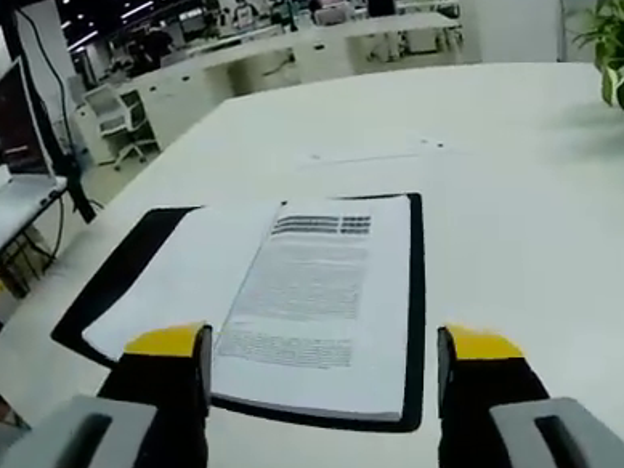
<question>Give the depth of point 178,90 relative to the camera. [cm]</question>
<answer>244.7 cm</answer>
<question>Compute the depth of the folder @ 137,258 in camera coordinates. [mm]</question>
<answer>483 mm</answer>
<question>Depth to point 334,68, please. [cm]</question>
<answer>219.4 cm</answer>
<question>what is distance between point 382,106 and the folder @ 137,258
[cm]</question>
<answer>62.1 cm</answer>
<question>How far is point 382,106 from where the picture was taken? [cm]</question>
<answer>75.0 cm</answer>
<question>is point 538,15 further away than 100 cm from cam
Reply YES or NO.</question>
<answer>YES</answer>
